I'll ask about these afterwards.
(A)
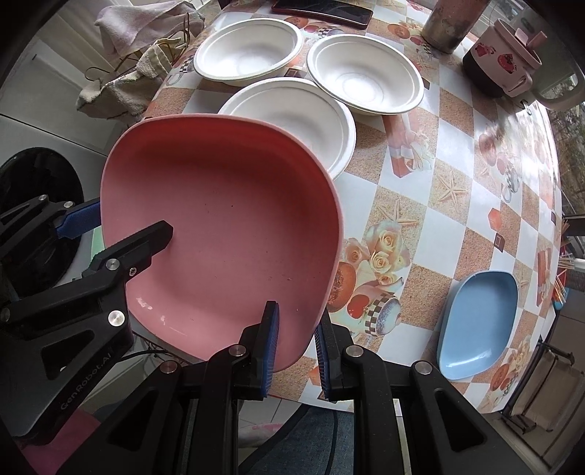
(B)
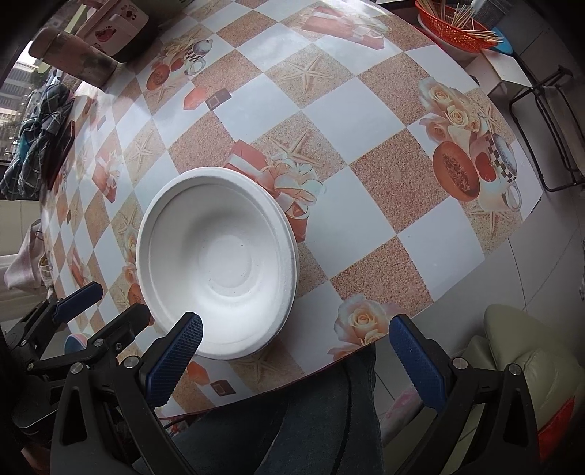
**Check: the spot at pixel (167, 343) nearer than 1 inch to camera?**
No.

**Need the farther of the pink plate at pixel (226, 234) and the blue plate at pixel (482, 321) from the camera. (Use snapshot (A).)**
The blue plate.

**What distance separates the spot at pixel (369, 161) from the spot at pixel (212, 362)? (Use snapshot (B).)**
9.0 inches.

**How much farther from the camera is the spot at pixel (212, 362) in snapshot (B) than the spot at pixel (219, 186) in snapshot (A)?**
3.0 inches.

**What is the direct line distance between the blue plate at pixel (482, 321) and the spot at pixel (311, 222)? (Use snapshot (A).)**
11.1 inches.

